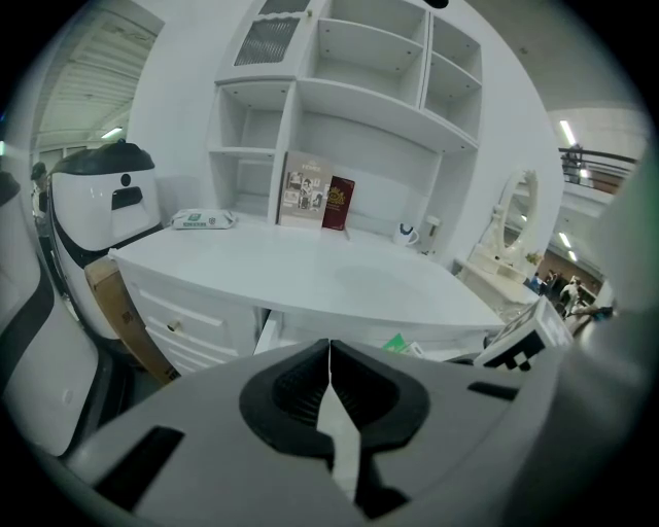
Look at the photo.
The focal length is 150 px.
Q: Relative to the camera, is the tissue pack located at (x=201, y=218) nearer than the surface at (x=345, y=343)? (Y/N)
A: N
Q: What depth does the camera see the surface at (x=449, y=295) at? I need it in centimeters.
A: Its depth is about 34.2 cm.
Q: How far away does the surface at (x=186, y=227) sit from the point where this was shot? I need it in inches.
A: I'd say 13.7 in.
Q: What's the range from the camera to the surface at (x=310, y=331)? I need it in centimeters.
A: About 32.7 cm.
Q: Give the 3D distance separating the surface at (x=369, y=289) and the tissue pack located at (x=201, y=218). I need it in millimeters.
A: Somewhere around 480 mm.
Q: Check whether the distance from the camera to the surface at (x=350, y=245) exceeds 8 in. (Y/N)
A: Y
